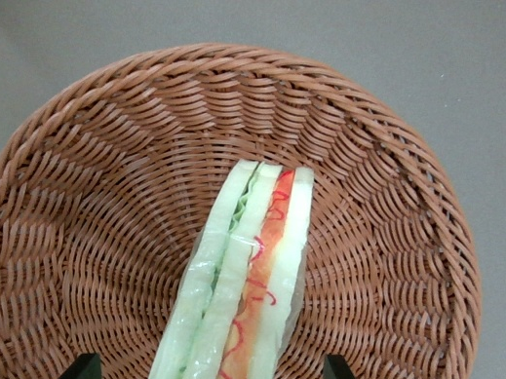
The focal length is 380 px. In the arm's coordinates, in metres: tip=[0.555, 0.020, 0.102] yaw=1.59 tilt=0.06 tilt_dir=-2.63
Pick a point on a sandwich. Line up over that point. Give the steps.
Sandwich: pixel (236, 312)
Where the gripper would land: (215, 359)
Offset right in the image ≈ 0.009 m
Offset up in the image ≈ 0.021 m
Image right, in the arm's axes = (cos(yaw), sin(yaw)) = (cos(1.59), sin(1.59)) = (-0.019, 1.000)
Image up, in the arm's axes = (-sin(yaw), cos(yaw)) = (-1.000, -0.019)
Move = offset right * image right + offset up * image up = 0.009 * (-0.019, 1.000) + 0.021 * (-1.000, -0.019) = (-0.021, 0.009) m
Goal = tip + move = (0.555, 0.020) + (-0.021, 0.009) = (0.534, 0.029) m
Distance to move = sqrt((-0.021)^2 + 0.009^2) = 0.023 m
Lined up before moving (within 0.02 m)? 0.023 >= 0.02, so no
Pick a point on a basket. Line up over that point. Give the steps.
Basket: pixel (55, 245)
Where the gripper would land: (215, 359)
Offset right in the image ≈ -0.113 m
Offset up in the image ≈ 0.040 m
Image right, in the arm's axes = (cos(yaw), sin(yaw)) = (cos(1.59), sin(1.59)) = (-0.019, 1.000)
Image up, in the arm's axes = (-sin(yaw), cos(yaw)) = (-1.000, -0.019)
Move = offset right * image right + offset up * image up = -0.113 * (-0.019, 1.000) + 0.040 * (-1.000, -0.019) = (-0.038, -0.114) m
Goal = tip + move = (0.555, 0.020) + (-0.038, -0.114) = (0.517, -0.094) m
Distance to move = sqrt((-0.038)^2 + (-0.114)^2) = 0.120 m
Lined up before moving (within 0.02 m)? 0.120 >= 0.02, so no
